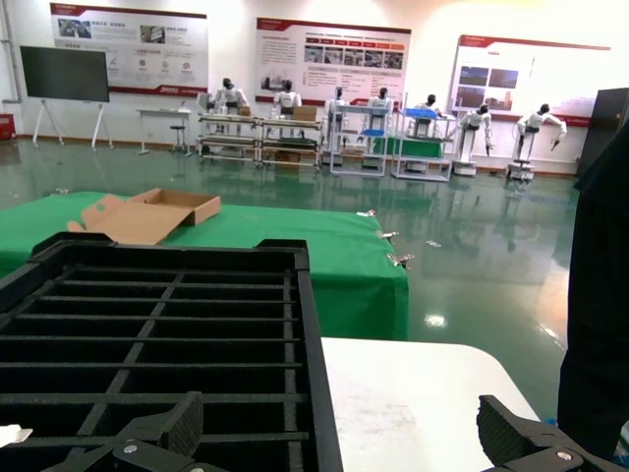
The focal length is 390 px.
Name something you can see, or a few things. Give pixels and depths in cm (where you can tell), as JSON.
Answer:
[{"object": "floor", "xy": [462, 255]}, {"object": "dark screen", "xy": [64, 74], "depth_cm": 673.6}]

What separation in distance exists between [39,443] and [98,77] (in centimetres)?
807.0

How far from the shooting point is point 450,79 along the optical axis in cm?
768.9

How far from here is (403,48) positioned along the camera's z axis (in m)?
7.611

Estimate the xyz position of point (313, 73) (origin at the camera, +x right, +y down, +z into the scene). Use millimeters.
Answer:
(-73, -3351, 7785)

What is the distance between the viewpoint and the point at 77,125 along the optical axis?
7.743m

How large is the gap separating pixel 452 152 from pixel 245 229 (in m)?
7.185

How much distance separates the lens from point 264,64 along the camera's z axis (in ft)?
25.342

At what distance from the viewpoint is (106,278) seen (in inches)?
19.36

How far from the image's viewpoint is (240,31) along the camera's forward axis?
7551mm

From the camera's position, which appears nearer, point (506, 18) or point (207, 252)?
point (207, 252)

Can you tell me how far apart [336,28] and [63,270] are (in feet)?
26.986

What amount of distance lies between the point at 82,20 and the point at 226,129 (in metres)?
3.667

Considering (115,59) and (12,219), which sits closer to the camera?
(12,219)

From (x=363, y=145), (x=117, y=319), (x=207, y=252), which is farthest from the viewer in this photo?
(x=363, y=145)

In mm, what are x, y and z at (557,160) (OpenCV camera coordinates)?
(4999, -1612, 7909)

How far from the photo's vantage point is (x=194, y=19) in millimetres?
7332

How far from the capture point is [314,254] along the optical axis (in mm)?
1037
